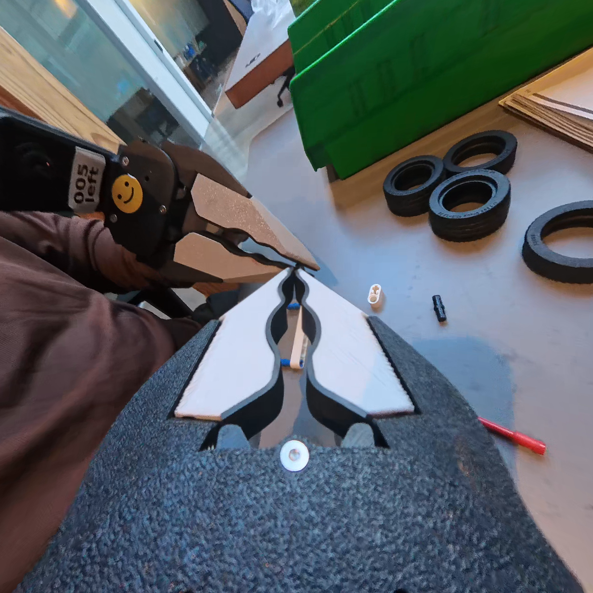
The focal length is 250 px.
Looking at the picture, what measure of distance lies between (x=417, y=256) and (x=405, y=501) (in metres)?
0.163

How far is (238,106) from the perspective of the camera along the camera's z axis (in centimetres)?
47.1

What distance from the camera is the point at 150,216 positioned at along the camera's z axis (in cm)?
17.4

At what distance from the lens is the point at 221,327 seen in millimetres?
92

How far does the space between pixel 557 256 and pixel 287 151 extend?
1.170 feet

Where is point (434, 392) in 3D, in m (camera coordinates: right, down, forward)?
(0.038, 0.027, 0.069)

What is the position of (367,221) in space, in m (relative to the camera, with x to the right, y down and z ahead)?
(0.063, -0.067, 0.220)

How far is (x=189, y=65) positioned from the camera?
4398 mm

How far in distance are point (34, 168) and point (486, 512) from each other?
0.205 m

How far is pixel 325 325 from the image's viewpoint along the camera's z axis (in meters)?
0.093

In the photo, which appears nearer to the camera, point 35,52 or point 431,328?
point 431,328

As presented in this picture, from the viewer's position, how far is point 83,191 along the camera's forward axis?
0.158 metres

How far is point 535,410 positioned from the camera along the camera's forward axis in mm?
110

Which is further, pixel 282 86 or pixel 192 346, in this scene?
pixel 282 86

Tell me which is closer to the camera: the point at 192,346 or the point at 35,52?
the point at 192,346

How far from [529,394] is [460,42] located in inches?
9.27

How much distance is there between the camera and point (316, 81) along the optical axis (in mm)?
190
